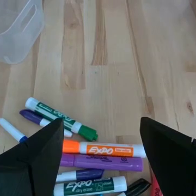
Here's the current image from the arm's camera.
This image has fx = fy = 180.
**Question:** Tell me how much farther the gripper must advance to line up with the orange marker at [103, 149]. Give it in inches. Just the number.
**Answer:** 4.2

